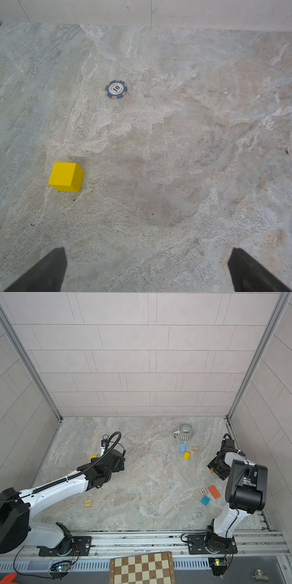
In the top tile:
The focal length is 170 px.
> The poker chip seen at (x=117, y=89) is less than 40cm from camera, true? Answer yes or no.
Yes
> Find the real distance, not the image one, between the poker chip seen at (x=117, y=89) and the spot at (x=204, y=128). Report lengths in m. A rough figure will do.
0.17
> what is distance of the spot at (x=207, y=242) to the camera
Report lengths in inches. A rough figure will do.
8
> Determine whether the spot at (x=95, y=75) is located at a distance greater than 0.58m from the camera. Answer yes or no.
No
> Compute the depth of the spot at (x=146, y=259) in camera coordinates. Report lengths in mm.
202
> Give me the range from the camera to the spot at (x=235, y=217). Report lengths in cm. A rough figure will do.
22
